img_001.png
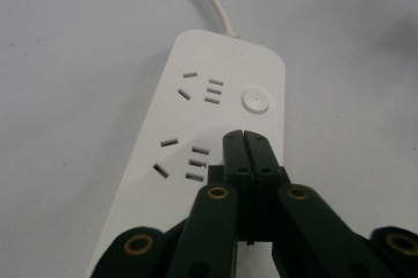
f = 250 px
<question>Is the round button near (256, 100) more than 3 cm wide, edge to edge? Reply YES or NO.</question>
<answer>NO</answer>
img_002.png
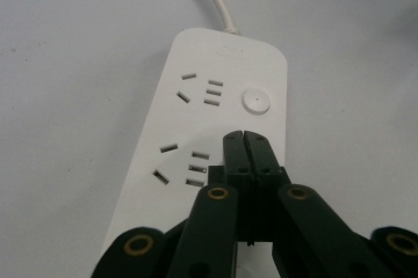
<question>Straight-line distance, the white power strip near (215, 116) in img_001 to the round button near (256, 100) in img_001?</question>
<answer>2.4 cm</answer>
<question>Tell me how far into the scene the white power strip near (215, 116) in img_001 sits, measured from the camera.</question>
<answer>12.3 cm</answer>
